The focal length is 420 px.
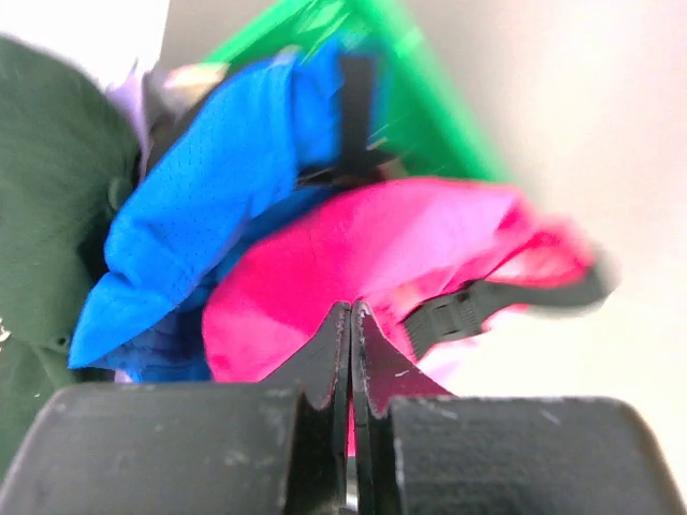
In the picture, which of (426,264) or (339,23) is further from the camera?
(339,23)

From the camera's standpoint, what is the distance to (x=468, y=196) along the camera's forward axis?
0.183m

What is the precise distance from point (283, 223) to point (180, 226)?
2.57 inches

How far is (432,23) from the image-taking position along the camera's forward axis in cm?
31.9

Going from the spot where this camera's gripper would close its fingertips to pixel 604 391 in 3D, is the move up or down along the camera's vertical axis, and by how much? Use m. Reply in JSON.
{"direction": "down", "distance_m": 0.088}

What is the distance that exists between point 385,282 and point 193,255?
0.076 metres

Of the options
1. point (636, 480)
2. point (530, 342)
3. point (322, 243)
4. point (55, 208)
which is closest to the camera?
point (636, 480)

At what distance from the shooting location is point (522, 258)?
0.613ft

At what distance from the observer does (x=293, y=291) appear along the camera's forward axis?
0.187m

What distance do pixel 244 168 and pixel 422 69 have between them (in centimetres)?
16.0

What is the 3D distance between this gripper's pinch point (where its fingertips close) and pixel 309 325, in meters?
0.034

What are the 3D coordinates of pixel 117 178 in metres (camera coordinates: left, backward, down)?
(0.098, -0.175, -0.034)

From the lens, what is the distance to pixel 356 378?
0.269ft

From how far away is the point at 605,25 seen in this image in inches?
12.02

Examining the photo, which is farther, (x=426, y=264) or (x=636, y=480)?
(x=426, y=264)

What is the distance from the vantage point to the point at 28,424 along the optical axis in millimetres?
180

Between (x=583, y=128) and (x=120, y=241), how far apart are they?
0.321 metres

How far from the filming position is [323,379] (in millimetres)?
80

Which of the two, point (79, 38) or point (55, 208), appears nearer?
point (55, 208)

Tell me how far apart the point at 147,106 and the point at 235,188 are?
0.120 meters

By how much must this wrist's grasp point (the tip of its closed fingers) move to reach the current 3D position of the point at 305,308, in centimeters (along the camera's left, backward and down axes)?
(2.0, -3.2, 0.3)

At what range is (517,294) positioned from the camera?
0.186 m

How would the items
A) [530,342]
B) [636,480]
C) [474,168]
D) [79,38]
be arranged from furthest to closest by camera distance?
[79,38]
[530,342]
[474,168]
[636,480]

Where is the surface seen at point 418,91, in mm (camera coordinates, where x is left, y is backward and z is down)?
(-46, -281, -112)

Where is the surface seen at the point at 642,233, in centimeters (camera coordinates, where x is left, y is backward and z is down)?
(-22.4, -31.7, -1.9)

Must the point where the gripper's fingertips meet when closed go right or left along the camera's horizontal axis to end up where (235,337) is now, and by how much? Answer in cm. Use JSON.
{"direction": "left", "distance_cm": 5.2}

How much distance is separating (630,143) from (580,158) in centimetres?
3.7
